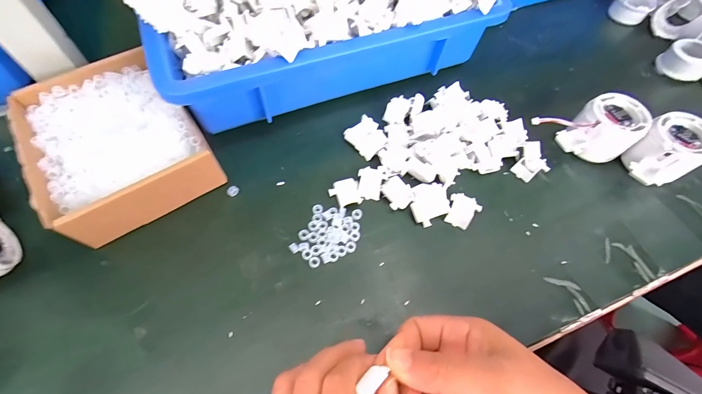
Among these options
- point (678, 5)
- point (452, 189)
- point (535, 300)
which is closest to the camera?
point (535, 300)

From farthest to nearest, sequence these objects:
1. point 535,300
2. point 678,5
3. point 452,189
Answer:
point 678,5 > point 452,189 > point 535,300

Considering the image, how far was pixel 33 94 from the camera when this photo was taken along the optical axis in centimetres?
31.7

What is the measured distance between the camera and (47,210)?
0.842 feet

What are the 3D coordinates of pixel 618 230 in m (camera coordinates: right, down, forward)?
(0.260, 0.032, 0.314)

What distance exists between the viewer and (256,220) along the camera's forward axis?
0.311 m

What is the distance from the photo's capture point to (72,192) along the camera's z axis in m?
0.278

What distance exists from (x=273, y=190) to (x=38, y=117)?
231 mm

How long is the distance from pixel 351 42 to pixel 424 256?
8.69 inches

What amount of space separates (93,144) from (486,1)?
415 mm

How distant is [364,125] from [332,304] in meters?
0.191

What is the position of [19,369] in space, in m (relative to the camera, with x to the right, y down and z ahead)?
(-0.258, 0.134, 0.252)

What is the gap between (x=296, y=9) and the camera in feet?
1.050

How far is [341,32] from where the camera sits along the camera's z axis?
0.317 metres

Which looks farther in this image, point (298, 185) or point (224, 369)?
point (298, 185)

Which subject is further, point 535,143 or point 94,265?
point 535,143

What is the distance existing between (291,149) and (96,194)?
17.9cm

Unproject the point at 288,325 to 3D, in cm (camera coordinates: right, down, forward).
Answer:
(-5.2, 10.7, 26.8)

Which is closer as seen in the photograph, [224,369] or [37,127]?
[224,369]

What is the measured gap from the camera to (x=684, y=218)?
1.084 feet

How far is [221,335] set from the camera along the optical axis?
0.857 ft

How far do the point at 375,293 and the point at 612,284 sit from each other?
21.6cm

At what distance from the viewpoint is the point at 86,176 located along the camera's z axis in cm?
29.0
